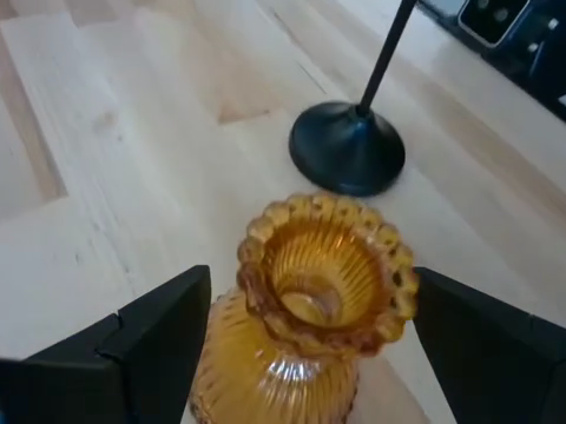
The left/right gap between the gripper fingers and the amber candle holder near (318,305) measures 1 millimetre right.
